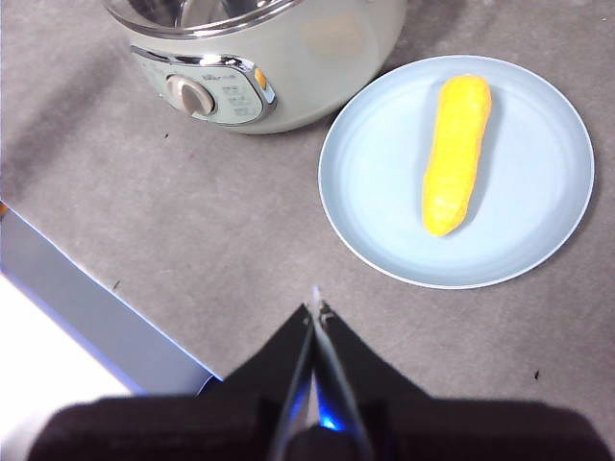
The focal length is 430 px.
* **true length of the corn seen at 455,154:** 12.8 cm
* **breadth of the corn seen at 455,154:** 3.5 cm
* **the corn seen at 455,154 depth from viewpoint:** 31.9 cm
